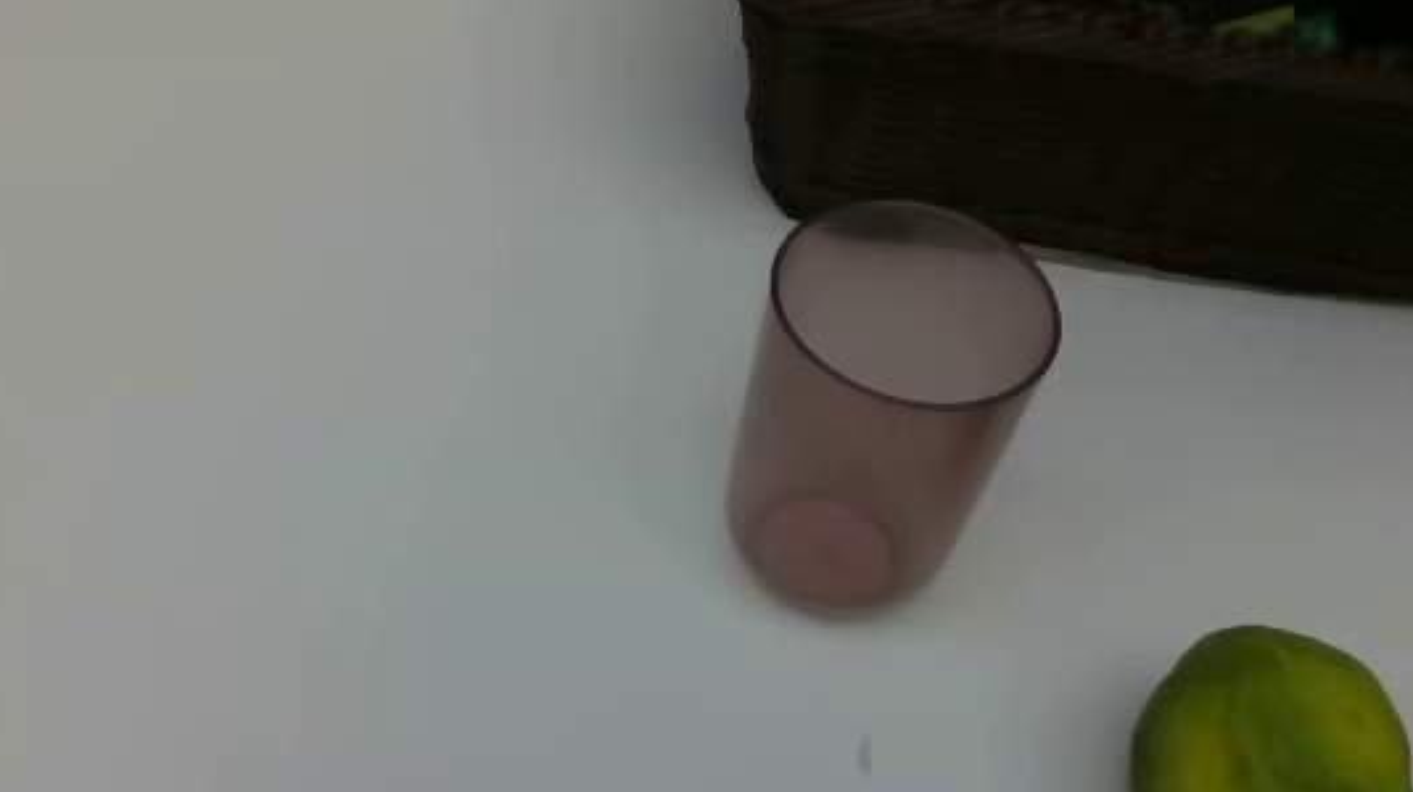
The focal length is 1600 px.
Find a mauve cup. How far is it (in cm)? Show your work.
Pixel: (909, 339)
Endpoints: (764, 585), (963, 218)
Apparent size = sqrt((963 - 764)**2 + (585 - 218)**2) = 417 px
True size ~ 10.8 cm
Distance from the camera = focal length * true size / apparent size = 1600 * 10.8 / 417 = 41.4 cm
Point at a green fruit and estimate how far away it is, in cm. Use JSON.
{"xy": [1271, 748], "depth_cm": 36.2}
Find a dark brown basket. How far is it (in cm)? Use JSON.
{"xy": [997, 67], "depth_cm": 45.8}
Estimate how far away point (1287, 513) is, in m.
0.475
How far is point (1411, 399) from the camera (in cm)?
51.0
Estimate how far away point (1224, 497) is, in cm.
47.7
